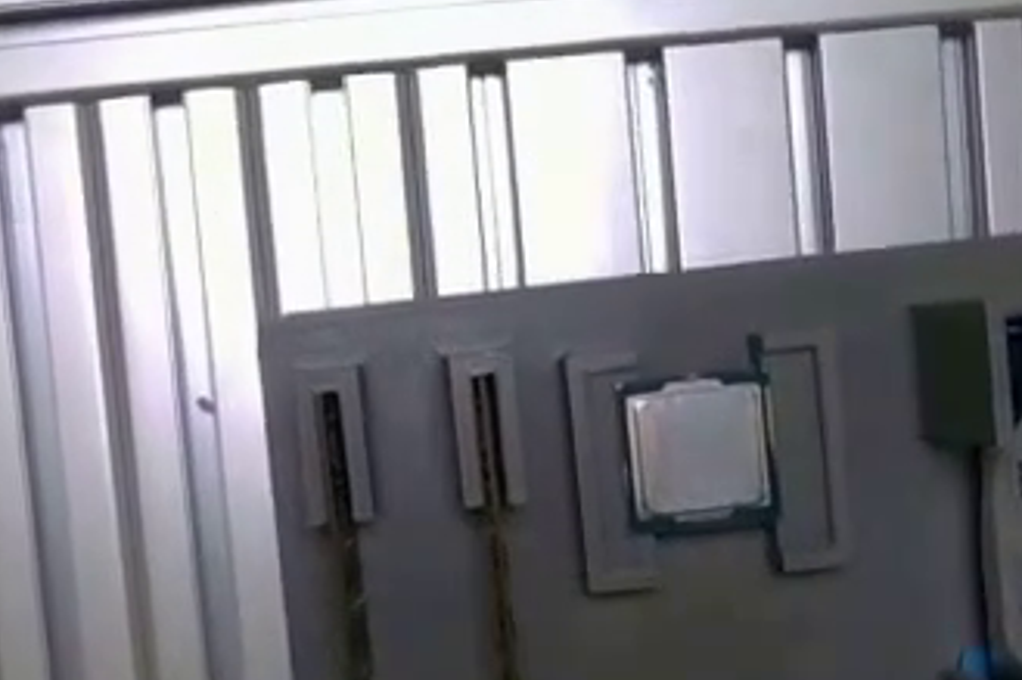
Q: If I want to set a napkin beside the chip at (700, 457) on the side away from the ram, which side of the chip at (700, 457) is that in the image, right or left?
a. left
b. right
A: b. right
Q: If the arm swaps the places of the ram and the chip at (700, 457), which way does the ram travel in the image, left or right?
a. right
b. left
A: a. right
